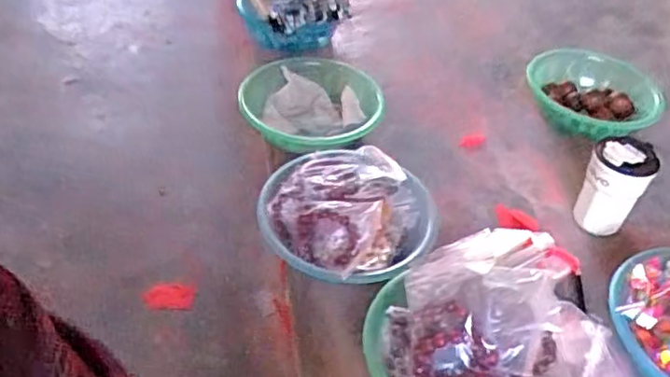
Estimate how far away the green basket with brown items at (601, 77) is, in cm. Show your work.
Edge pixels: (525, 74), (664, 110)
Physical size ≈ 25.9 cm
Apparent size = √((664 - 525)² + (110 - 74)²) = 144 px
Focal length ≈ 630 px
Distance from the camera = focal length × physical size / apparent size = 630 × 25.9 / 144 = 113.3 cm
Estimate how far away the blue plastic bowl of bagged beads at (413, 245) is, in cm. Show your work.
Edge pixels: (256, 216), (437, 216)
Physical size ≈ 24.8 cm
Apparent size = 437 - 256 = 181 px
Distance from the camera = focal length × physical size / apparent size = 630 × 24.8 / 181 = 86.3 cm
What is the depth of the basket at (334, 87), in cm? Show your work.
Edge pixels: (240, 114), (382, 92)
Physical size ≈ 24.4 cm
Apparent size = √((382 - 240)² + (114 - 92)²) = 144 px
Distance from the camera = focal length × physical size / apparent size = 630 × 24.4 / 144 = 106.8 cm
